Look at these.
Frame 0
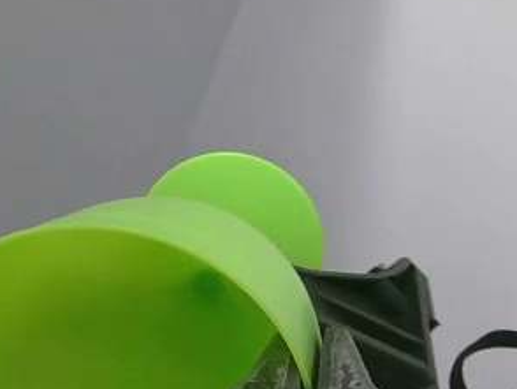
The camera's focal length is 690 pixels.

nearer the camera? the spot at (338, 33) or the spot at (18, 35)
spot at (18, 35)
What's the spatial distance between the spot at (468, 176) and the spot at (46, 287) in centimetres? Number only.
76.0
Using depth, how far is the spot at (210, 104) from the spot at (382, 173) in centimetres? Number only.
27.3
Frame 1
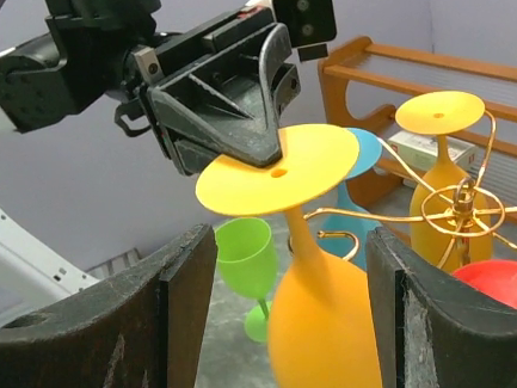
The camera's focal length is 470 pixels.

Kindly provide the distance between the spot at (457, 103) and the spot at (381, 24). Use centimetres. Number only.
56.4
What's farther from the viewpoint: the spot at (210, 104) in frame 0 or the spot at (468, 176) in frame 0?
spot at (210, 104) in frame 0
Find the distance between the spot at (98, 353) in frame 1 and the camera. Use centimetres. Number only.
7.2
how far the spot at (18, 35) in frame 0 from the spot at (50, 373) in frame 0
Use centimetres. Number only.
63.7
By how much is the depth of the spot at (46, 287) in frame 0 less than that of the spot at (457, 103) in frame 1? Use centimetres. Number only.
23.8
